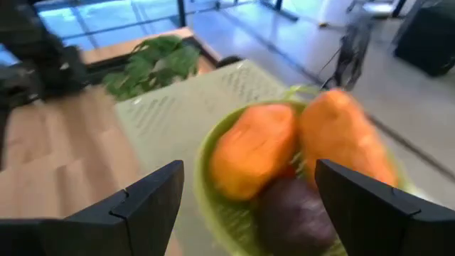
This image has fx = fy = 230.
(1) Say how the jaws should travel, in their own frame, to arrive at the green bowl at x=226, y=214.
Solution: 1.5 cm left, 6.4 cm down, 4.0 cm forward
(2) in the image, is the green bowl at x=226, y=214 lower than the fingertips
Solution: yep
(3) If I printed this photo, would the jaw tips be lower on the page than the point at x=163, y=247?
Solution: nope
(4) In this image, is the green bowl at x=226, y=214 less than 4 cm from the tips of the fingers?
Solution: nope
